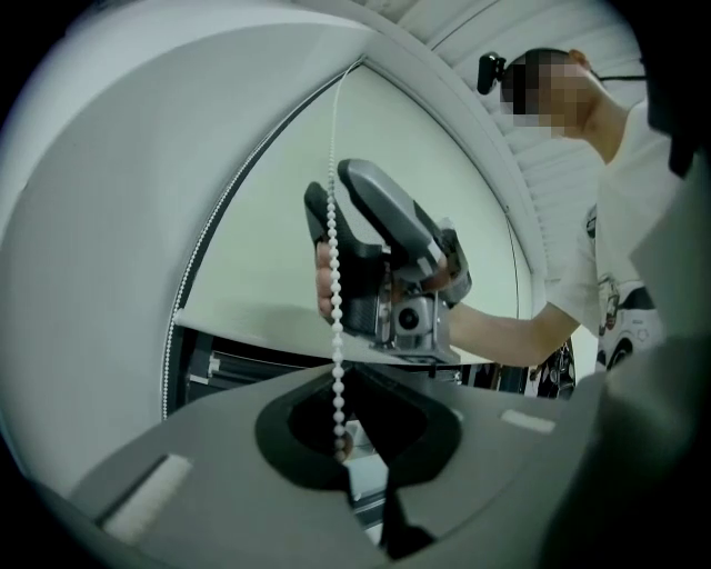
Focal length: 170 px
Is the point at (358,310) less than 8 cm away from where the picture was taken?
No
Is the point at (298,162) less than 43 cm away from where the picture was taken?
Yes
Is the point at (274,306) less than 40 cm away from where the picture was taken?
Yes
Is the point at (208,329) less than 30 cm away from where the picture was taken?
Yes
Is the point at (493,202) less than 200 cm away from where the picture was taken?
Yes
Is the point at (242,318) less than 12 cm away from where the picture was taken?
No
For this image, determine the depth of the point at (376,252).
15.7 cm
